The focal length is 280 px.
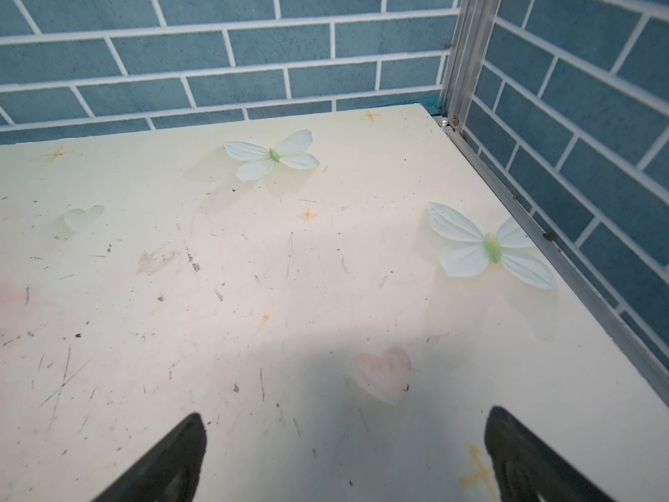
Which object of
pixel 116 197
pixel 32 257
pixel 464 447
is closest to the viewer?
pixel 464 447

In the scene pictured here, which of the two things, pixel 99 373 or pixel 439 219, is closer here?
pixel 99 373

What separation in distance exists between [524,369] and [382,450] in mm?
101

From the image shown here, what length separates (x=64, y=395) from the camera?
0.550 feet

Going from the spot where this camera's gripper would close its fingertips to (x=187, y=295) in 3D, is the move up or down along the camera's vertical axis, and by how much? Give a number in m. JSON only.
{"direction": "up", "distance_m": 0.023}

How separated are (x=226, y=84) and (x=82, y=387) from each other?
342mm

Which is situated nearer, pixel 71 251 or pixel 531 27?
pixel 71 251

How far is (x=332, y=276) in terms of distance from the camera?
21.8 centimetres

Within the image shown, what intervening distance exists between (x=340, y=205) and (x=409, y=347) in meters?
0.14

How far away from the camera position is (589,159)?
0.26 m

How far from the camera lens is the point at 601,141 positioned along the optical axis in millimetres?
244

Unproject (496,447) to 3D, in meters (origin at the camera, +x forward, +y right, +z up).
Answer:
(0.082, 0.049, -0.056)

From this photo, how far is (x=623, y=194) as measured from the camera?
23.2 cm

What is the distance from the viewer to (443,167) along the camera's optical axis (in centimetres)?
30.9

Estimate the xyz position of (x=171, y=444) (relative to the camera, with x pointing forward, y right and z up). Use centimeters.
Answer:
(7.6, -4.5, -5.0)

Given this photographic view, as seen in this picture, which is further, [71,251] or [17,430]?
[71,251]

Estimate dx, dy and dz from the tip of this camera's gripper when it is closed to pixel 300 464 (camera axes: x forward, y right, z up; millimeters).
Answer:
(50, -19, -49)

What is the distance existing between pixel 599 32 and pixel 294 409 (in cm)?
36.2

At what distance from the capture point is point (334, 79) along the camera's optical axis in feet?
1.28

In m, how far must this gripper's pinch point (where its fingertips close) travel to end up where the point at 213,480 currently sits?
0.10

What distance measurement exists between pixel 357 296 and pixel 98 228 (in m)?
0.24

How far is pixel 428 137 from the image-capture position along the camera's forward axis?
34.8cm

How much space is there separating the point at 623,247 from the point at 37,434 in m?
0.43

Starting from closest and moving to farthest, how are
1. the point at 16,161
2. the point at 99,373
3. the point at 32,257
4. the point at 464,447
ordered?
the point at 464,447 < the point at 99,373 < the point at 32,257 < the point at 16,161

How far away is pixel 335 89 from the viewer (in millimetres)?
398

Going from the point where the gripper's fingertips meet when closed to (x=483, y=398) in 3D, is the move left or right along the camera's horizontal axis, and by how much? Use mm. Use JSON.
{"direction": "right", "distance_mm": 86}

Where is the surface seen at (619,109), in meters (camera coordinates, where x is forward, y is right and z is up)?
(0.228, 0.232, 0.108)
